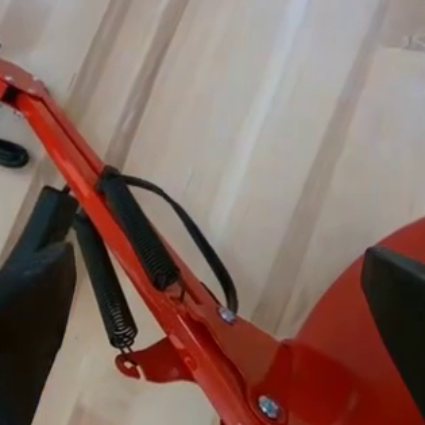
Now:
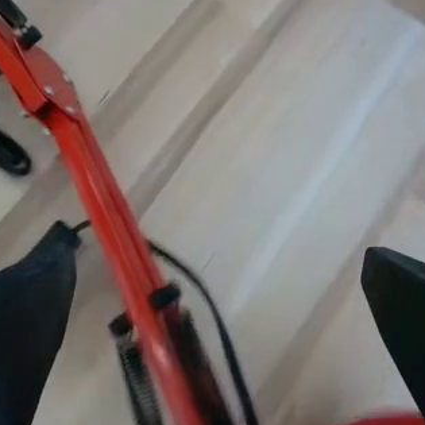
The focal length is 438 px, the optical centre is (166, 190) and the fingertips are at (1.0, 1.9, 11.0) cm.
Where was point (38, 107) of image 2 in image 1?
[3, 93]
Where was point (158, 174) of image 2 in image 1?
[129, 124]
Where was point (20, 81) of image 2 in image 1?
out of view
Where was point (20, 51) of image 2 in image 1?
out of view
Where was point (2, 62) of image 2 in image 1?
out of view
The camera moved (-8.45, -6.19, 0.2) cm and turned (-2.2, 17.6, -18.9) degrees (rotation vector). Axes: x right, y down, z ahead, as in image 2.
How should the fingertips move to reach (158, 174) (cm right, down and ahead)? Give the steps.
Match in image 1: (129, 124)
Lens distortion: small
Corrected for the turn = (129, 124) rotated by (2.2, -17.6, 18.9) degrees = (16, 69)
Disparity in x = 16 - 158 = -142 px
Pixels from centre = 16 - 166 = -150 px
Depth = (focal length * move right - pixels from centre * move ahead) / disparity = (438 * (-8.45) - (-150) * 0.2) / (-142) = (-3701.1 - (-30)) / (-142) = -3671.1 / (-142) = 25.9 cm
Right of the camera = (x - centre x) * depth / focal length = (158 - 166) * 25.9 / 438 = -0.5 cm
Down from the camera = (y - centre y) * depth / focal length = (174 - 190) * 25.9 / 438 = -0.9 cm
Offset = (right, down, depth) - fingertips = (-0.5, -0.9, 25.9) - (1.0, 1.9, 11.0) = (-1.5, -2.8, 14.9) cm
If I closed now, would that point be between the fingertips? no
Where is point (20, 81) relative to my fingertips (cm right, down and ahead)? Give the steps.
Match in image 1: out of view, so can't triangulate
Depth ≈ 20.9 cm
Right of the camera = (x - centre x) * depth / focal length = (20 - 166) * 20.9 / 438 = -7.0 cm
Down from the camera = (y - centre y) * depth / focal length = (81 - 190) * 20.9 / 438 = -5.2 cm
Offset = (right, down, depth) - fingertips = (-7.0, -5.2, 20.9) - (1.0, 1.9, 11.0) = (-8.0, -7.1, 9.9) cm
If I closed now, would that point be between the fingertips? no
